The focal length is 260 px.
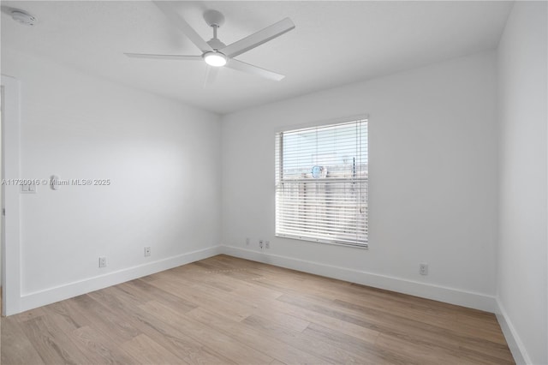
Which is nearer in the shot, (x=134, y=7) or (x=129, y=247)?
(x=134, y=7)

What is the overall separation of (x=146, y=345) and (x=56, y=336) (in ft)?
2.67

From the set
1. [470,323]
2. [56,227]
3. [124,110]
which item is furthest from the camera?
[124,110]

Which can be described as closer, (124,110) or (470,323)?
(470,323)

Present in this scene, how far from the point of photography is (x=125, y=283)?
3.27 metres

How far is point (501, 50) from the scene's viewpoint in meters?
2.30

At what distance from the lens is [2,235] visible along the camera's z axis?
248cm

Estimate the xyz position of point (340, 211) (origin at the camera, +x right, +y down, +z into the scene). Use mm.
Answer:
(890, 385, 3428)

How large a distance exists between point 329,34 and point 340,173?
172 cm

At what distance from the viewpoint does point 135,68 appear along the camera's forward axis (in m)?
2.87

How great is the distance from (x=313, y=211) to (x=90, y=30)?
3121 mm

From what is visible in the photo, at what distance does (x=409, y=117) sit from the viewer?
9.53 feet

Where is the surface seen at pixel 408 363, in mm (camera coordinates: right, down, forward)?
(935, 1263, 1783)

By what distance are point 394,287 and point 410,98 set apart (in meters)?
2.18

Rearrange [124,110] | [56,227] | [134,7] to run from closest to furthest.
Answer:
[134,7] → [56,227] → [124,110]

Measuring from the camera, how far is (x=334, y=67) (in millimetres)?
2844

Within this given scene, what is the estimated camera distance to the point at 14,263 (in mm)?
2463

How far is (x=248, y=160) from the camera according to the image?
437cm

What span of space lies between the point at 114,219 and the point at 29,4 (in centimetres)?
227

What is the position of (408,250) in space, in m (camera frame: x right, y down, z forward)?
(1.54, 0.78, 2.91)

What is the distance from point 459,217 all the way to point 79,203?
4161 mm

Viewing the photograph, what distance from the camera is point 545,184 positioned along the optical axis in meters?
1.35

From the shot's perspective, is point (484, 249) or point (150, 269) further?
point (150, 269)
